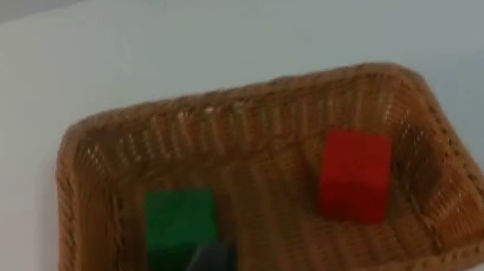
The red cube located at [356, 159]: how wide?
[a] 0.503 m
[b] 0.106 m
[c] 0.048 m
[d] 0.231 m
[c] 0.048 m
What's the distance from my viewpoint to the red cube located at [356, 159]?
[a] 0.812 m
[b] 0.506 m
[b] 0.506 m
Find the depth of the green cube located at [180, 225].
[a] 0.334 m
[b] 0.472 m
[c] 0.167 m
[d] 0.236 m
[b] 0.472 m
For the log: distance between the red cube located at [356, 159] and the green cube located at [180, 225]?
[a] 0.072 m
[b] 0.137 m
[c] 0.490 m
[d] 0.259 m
[b] 0.137 m
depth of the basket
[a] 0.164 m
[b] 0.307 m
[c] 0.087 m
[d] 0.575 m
[d] 0.575 m
